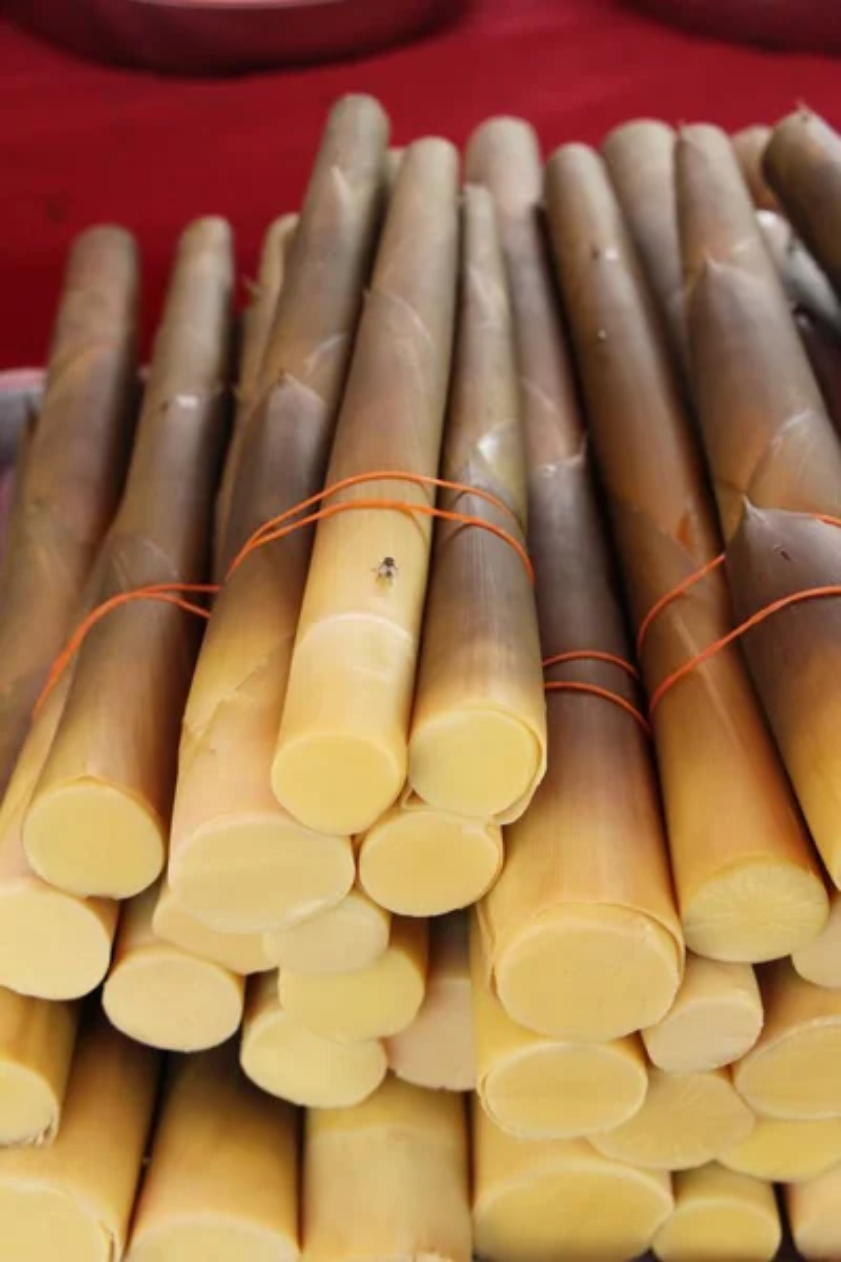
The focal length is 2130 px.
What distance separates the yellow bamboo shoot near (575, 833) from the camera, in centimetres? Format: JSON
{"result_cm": 58}

